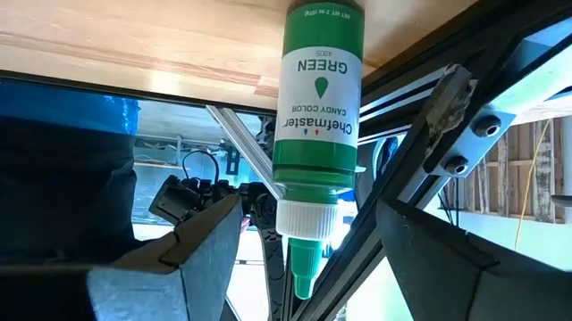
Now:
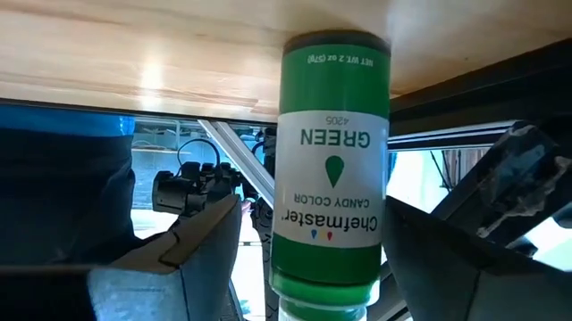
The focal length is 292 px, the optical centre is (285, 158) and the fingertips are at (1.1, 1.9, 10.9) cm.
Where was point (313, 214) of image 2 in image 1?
[305, 118]
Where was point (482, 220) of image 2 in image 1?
[428, 142]
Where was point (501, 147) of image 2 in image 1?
[440, 85]
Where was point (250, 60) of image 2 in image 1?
[259, 27]
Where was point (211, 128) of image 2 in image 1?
[218, 115]
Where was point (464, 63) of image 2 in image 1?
[415, 29]
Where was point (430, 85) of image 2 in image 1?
[394, 55]
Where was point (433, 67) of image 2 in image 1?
[394, 34]
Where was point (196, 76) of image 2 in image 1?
[209, 44]
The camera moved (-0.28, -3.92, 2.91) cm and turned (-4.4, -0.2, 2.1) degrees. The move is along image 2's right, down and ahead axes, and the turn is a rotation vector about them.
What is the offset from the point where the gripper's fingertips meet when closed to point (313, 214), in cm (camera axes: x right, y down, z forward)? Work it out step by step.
In image 1: (305, 118)
Lens distortion: small
With the camera's turn undone = (305, 118) rotated by (4.4, 0.2, -2.1) degrees = (304, 94)
Shift in y = 94 - 214 = -120 px
Pixels from centre = 94 - 158 = -64 px
Depth = (focal length * move down - pixels from centre * move ahead) / shift = (292 * (-3.92) - (-64) * 2.91) / (-120) = (-1144.64 - (-186.24)) / (-120) = -958.4 / (-120) = 8.0 cm
Right of the camera = (x - centre x) * depth / focal length = (313 - 285) * 8.0 / 292 = 0.8 cm
Down from the camera = (y - centre y) * depth / focal length = (214 - 158) * 8.0 / 292 = 1.5 cm
From the fingertips = (right, down, depth) - fingertips = (0.8, 1.5, 8.0) - (1.1, 1.9, 10.9) = (-0.3, -0.4, -2.9) cm
Is that point where the fingertips would close? maybe
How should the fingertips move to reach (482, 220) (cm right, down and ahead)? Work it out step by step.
In image 1: (428, 142)
Lens distortion: small
With the camera's turn undone = (428, 142) rotated by (4.4, 0.2, -2.1) degrees = (429, 114)
Shift in y = 114 - 220 = -106 px
Pixels from centre = 114 - 158 = -44 px
Depth = (focal length * move down - pixels from centre * move ahead) / shift = (292 * (-3.92) - (-44) * 2.91) / (-106) = (-1144.64 - (-128.04)) / (-106) = -1016.6 / (-106) = 9.6 cm
Right of the camera = (x - centre x) * depth / focal length = (482 - 285) * 9.6 / 292 = 6.5 cm
Down from the camera = (y - centre y) * depth / focal length = (220 - 158) * 9.6 / 292 = 2.0 cm
From the fingertips = (right, down, depth) - fingertips = (6.5, 2.0, 9.6) - (1.1, 1.9, 10.9) = (5.4, 0.1, -1.3) cm
Is that point where the fingertips would close? no
